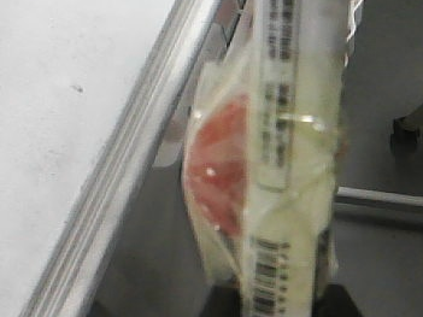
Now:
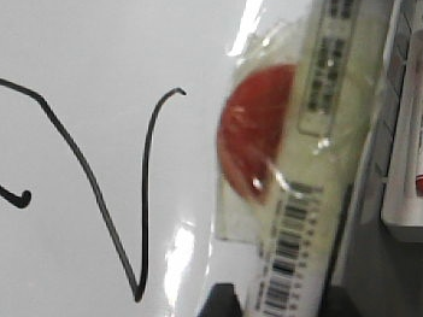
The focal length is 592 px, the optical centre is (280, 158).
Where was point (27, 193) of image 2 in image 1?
out of view
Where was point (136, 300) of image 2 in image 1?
out of view
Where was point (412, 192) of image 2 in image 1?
hidden
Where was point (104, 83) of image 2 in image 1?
out of view
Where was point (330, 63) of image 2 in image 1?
moved
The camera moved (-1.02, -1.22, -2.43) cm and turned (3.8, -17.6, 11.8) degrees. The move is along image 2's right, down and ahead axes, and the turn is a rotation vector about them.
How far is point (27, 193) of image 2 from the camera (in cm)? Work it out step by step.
Same point in image 1: out of view, so can't triangulate
Depth by eye ≈ 23.9 cm
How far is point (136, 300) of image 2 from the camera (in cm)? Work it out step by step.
Same point in image 1: out of view, so can't triangulate
Depth by eye ≈ 23.5 cm
